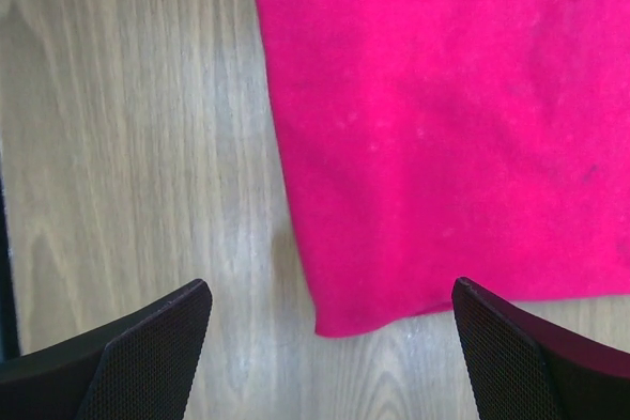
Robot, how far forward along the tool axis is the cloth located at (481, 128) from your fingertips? Around 7.1 centimetres forward.
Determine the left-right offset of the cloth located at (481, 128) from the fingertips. 6.6 centimetres to the right.
